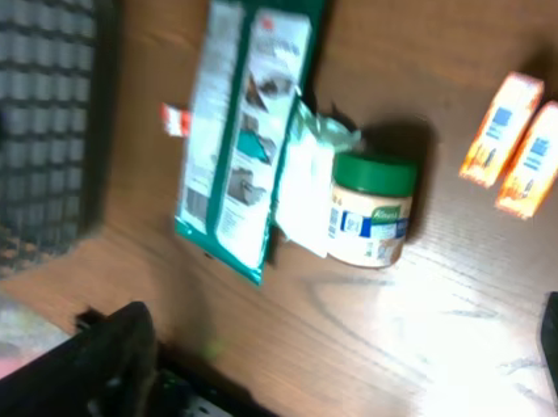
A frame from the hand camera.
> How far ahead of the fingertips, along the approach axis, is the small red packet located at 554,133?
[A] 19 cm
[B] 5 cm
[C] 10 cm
A
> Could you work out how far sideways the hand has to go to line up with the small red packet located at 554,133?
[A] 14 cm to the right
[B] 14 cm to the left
A
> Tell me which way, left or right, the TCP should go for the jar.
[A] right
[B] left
A
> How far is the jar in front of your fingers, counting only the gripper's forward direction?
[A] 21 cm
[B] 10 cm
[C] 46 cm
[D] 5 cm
A
